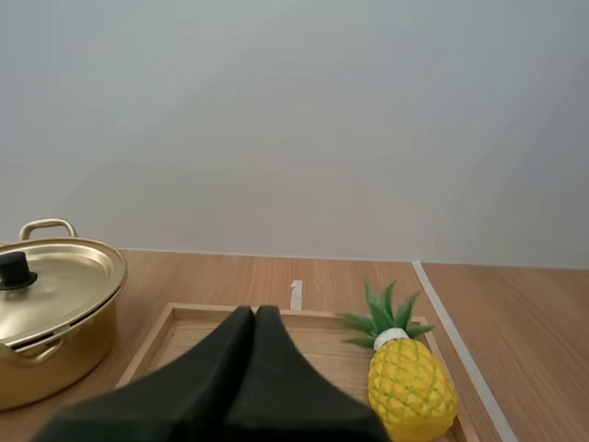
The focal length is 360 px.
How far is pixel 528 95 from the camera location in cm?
40.7

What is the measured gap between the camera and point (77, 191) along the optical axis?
481mm

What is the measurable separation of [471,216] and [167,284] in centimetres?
40.1

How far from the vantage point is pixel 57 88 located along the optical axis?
425 millimetres

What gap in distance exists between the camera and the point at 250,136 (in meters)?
0.440

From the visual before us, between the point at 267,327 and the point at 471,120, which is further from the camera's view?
the point at 471,120

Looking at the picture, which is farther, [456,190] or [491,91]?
[456,190]

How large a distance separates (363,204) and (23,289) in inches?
14.54

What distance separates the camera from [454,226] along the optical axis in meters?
0.479

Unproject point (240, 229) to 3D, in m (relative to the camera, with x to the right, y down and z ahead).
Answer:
(-0.078, 0.008, 0.495)

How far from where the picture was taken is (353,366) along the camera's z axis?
1.038 ft

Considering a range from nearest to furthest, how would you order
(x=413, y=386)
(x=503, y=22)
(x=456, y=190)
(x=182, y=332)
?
(x=413, y=386), (x=182, y=332), (x=503, y=22), (x=456, y=190)

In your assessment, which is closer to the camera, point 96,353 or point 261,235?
point 96,353

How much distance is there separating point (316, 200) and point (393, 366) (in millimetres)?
264

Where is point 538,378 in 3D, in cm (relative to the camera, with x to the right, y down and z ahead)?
(21.6, 13.9, 31.7)

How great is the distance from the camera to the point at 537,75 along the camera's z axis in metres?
0.398

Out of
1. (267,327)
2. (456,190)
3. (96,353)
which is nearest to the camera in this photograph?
(267,327)

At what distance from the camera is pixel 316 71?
15.96 inches

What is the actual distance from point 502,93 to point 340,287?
0.294m

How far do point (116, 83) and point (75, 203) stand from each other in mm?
179

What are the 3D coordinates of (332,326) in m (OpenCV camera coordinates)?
(0.035, 0.102, 0.357)

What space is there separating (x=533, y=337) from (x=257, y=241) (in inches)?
13.44

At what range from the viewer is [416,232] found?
0.485 metres
